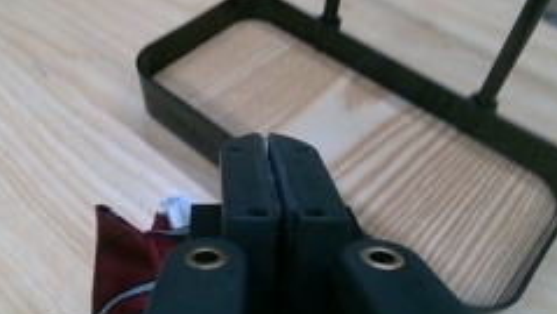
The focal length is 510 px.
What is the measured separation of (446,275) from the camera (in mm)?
212

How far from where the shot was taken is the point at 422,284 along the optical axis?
6.9cm

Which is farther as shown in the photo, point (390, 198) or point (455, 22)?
point (455, 22)

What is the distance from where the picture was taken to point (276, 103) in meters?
0.27

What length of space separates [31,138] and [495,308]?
22.1 cm

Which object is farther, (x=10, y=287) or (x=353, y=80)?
(x=353, y=80)

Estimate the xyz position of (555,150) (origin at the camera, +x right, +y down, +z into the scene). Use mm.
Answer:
(120, -3, 234)

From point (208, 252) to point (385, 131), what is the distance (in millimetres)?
197

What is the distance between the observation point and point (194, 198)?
236mm

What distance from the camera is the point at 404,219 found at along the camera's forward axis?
22.7 centimetres

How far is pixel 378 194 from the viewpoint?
23.5cm

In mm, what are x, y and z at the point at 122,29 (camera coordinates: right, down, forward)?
(-99, -81, 312)

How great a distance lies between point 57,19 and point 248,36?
0.13 metres

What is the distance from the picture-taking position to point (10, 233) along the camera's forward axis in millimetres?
214

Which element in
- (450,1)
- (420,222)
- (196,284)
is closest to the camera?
(196,284)

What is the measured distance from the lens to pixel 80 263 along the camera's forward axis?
0.21 metres

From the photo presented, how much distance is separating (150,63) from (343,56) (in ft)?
0.35

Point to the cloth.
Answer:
[129,266]
